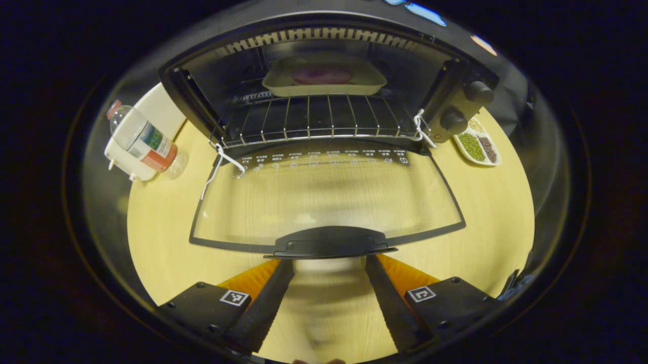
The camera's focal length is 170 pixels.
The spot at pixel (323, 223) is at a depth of 176 mm.
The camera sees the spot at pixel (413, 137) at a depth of 180 mm.
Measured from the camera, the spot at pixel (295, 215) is 180 mm away.
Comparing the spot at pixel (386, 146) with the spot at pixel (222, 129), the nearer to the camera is the spot at pixel (222, 129).
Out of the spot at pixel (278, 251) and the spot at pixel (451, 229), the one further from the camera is the spot at pixel (451, 229).
